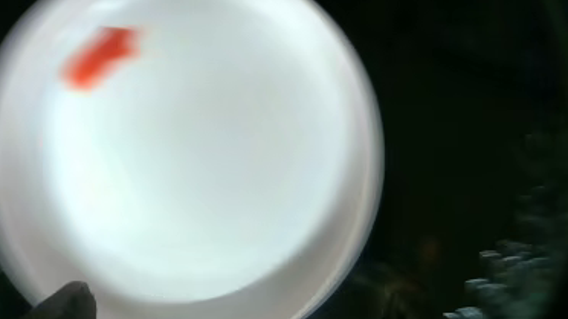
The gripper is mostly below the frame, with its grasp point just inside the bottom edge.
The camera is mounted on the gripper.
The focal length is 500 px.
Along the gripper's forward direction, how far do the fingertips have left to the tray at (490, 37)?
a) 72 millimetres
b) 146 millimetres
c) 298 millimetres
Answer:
b
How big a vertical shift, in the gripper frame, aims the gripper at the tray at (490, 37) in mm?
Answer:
up 16 millimetres
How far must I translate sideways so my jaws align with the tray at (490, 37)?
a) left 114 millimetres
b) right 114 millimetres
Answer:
b
